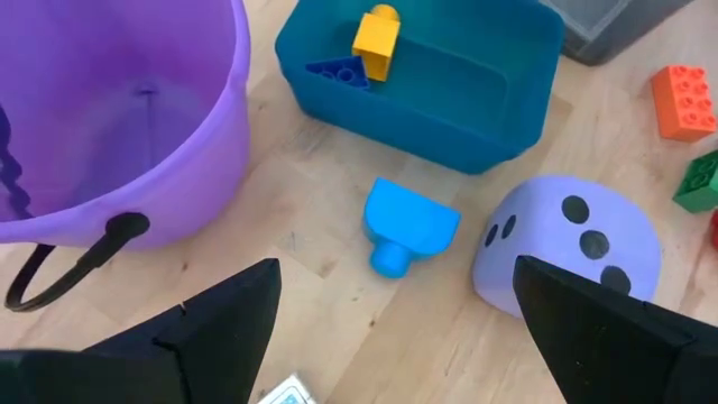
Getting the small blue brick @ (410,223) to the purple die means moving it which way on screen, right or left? right
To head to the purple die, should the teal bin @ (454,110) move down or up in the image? down
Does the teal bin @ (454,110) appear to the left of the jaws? no
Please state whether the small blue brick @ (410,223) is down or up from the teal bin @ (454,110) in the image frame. down
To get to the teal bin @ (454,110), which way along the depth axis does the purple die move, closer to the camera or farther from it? farther
